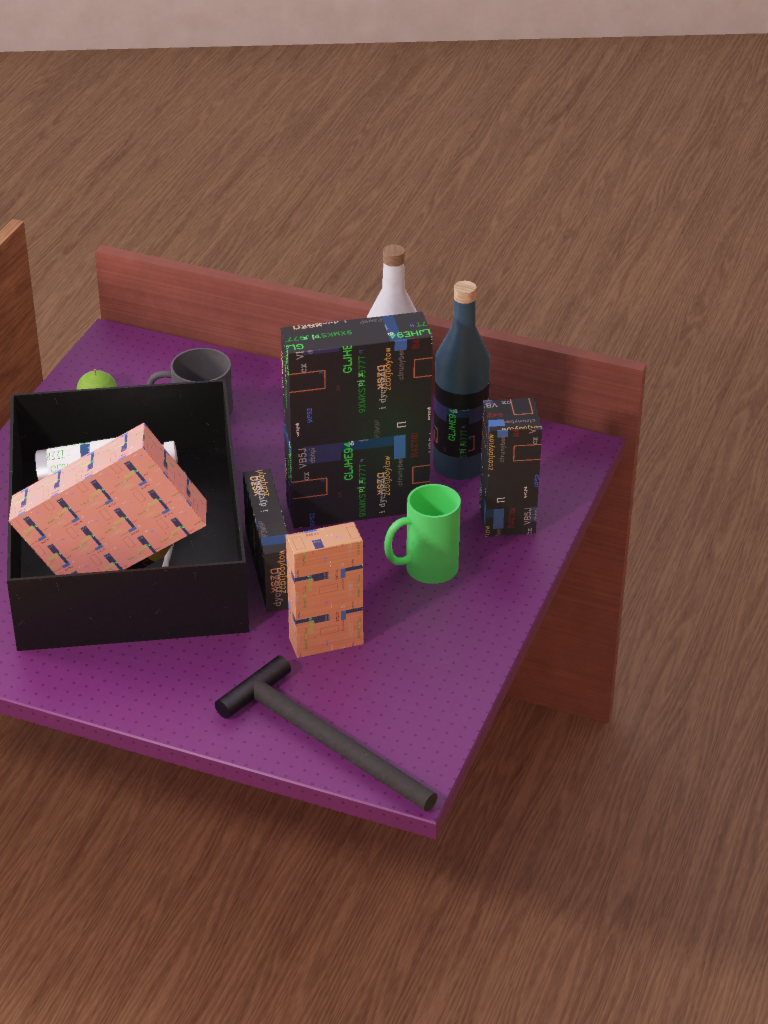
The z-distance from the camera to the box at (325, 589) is 267 centimetres.
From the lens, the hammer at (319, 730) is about 259 centimetres away.
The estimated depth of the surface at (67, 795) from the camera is 337 centimetres.
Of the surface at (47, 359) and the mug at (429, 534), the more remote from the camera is the surface at (47, 359).
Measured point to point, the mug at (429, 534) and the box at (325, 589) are 19 centimetres apart.
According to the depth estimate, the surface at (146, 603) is 271 centimetres from the camera.
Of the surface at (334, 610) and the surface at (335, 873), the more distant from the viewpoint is the surface at (335, 873).
